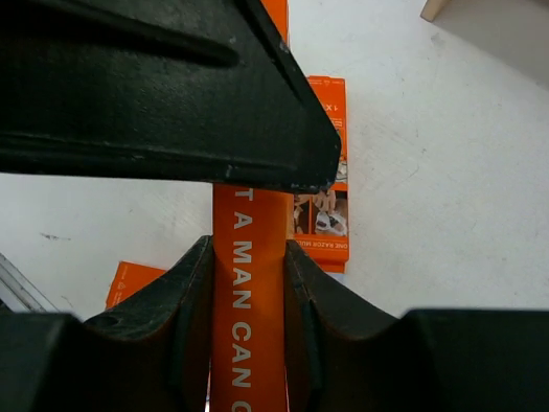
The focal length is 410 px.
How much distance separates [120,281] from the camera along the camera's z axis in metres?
0.316

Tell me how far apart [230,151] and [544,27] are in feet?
1.653

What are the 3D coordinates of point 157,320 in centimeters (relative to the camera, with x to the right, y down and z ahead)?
(-2.1, 2.1, 7.4)

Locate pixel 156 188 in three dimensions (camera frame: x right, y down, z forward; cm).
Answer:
(-10.8, -1.6, 36.9)

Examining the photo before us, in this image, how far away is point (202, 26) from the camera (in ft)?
0.233

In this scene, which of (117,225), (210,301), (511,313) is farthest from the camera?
(117,225)

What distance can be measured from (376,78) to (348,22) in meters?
0.077

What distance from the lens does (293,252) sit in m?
0.123

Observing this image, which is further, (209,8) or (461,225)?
(461,225)

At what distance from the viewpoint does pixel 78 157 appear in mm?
61

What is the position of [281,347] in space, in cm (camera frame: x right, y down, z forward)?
(0.2, 4.0, 11.9)

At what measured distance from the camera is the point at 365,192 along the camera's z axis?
0.375 m

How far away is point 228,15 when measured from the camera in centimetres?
7.3

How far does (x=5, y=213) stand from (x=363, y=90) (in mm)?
357

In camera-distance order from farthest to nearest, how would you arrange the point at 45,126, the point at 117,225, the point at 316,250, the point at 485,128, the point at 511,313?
the point at 485,128
the point at 117,225
the point at 316,250
the point at 45,126
the point at 511,313

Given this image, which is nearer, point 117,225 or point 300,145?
point 300,145

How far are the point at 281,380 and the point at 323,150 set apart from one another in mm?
67

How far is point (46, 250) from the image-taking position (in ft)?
1.136

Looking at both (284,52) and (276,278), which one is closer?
(284,52)

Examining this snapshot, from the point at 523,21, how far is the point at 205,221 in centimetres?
40.0

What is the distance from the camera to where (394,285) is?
0.349 m

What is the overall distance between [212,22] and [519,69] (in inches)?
17.82

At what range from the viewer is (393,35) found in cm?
43.6
